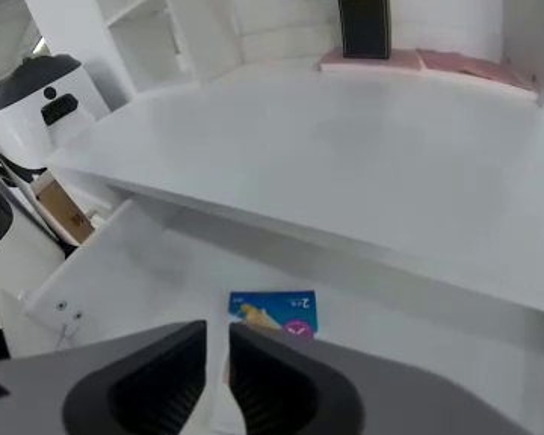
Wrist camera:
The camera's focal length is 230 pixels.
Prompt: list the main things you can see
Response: white desk or shelf, open drawer, blue packet, black box, pink-covered items, gripper fingers, cardboard box, white and black machine

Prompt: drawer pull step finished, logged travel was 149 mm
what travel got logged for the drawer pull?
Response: 149 mm

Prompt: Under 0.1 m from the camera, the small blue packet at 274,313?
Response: nope

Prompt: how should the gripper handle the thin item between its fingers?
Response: gently, without crushing or bending it

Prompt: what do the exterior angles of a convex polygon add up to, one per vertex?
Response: They always add up to 360 degrees.

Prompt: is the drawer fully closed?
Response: no, it's open

